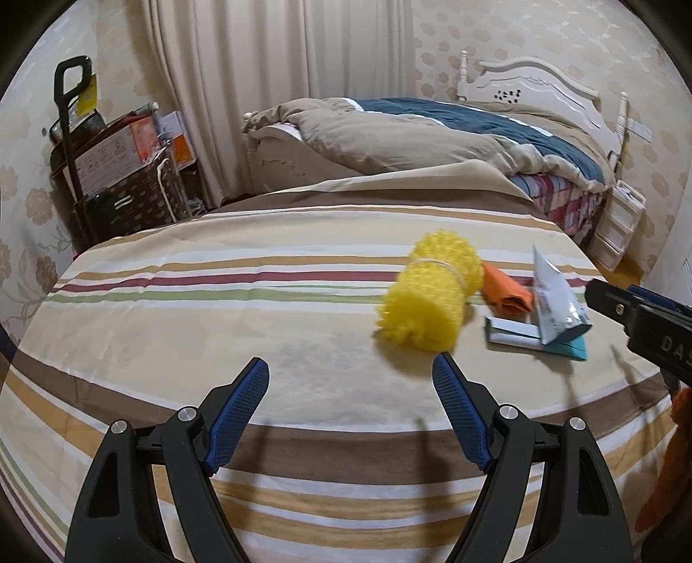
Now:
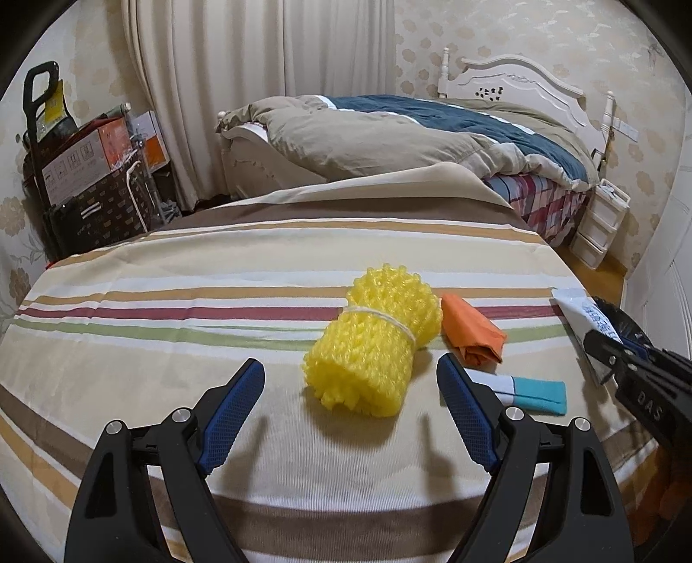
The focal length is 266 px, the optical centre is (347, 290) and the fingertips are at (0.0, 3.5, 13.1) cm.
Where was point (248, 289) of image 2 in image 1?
[312, 257]
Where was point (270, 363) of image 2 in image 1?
[342, 312]
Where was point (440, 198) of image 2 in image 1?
[470, 190]
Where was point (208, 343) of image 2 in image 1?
[280, 299]
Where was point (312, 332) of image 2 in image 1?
[377, 289]
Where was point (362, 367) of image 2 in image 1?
[434, 296]
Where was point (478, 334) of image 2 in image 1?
[512, 291]
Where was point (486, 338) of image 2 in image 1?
[518, 293]
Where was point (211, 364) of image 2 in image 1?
[285, 316]
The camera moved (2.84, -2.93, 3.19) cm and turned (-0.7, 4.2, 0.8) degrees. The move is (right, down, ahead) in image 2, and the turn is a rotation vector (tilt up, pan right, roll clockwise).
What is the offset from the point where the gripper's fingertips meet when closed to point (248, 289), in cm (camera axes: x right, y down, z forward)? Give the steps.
Match in image 1: (312, 257)
Lens distortion: too large to triangulate
Depth ~ 19.1 cm
Right of the camera ~ -7.5 cm
Down from the camera ~ -0.1 cm
From the fingertips = (right, down, depth) - fingertips = (-7.5, -0.1, 19.1) - (0.0, 3.5, 13.1) = (-7.5, -3.6, 6.0) cm
Between the fingers? no
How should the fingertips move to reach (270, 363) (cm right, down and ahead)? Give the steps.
Match in image 1: (342, 312)
Lens distortion: small
Corrected for the turn = (342, 312) rotated by (0.7, -4.2, -0.8) degrees = (323, 309)
Disparity in y = 309 - 363 = -54 px
Pixels from centre = 309 - 290 = 19 px
Depth = (focal length * move down - pixels from centre * move ahead) / disparity = (266 * (-2.93) - 19 * 3.19) / (-54) = (-779.38 - 60.61) / (-54) = -839.99 / (-54) = 15.6 cm
Right of the camera ~ -4.8 cm
Down from the camera ~ 4.5 cm
From the fingertips = (right, down, depth) - fingertips = (-4.8, 4.5, 15.6) - (0.0, 3.5, 13.1) = (-4.8, 1.0, 2.5) cm
Between the fingers? no
